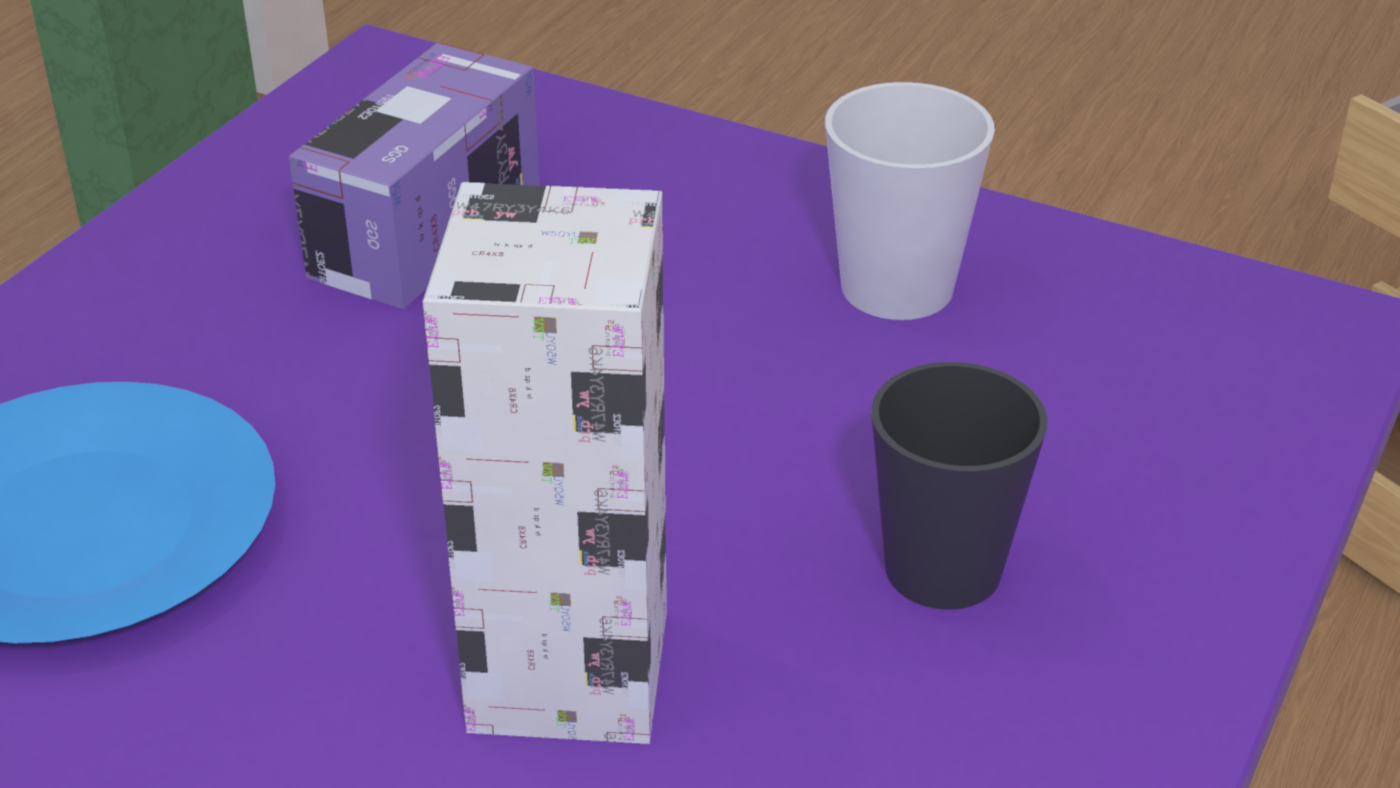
The z-distance from the camera to the cup at (904, 204) is 94.3 cm.
From the cup at (904, 204) to the box at (410, 169) it is 23.7 cm.
The camera's distance to the box at (410, 169) comes out to 96.7 cm.
The spot at pixel (97, 627) lies at a distance from the spot at pixel (11, 563) of about 7.1 cm.
Seen from the camera, the spot at pixel (944, 50) lies at a depth of 261.2 cm.
As for the spot at pixel (561, 358) and the spot at pixel (1219, 738), the farther away is the spot at pixel (1219, 738).
